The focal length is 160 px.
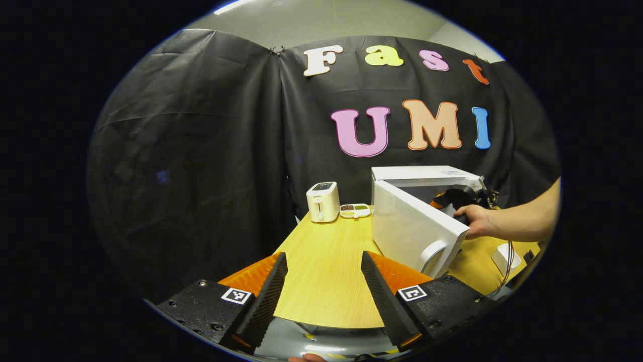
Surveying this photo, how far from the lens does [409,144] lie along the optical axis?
74.2 centimetres

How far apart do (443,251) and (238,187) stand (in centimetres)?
75.8

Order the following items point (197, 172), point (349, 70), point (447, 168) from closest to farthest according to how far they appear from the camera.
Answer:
point (197, 172)
point (447, 168)
point (349, 70)

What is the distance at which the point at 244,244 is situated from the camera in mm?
672

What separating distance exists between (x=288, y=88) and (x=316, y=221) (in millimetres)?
939

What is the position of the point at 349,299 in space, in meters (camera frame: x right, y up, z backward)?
(0.064, -0.297, -0.273)

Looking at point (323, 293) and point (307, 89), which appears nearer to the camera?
point (323, 293)

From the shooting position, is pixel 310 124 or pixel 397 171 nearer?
pixel 397 171

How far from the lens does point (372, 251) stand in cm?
45.6

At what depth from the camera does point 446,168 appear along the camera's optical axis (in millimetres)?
580

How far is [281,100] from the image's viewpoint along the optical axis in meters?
0.88

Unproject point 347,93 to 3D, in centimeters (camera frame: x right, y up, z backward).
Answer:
(15.1, 58.6, -77.2)

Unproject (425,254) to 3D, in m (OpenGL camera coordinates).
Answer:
(0.142, -0.108, -0.166)

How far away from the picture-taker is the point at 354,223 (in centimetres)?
67.1

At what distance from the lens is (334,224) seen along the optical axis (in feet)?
2.23

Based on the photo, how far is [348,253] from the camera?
46.3 cm

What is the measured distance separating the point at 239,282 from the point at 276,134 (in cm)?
91.3

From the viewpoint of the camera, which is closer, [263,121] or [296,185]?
[263,121]

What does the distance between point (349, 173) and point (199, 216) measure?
79.5 centimetres

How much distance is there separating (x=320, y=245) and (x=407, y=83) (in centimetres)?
103.0

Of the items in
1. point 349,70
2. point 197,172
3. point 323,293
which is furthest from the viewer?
point 349,70

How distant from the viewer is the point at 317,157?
927 millimetres

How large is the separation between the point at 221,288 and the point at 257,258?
82.1 cm
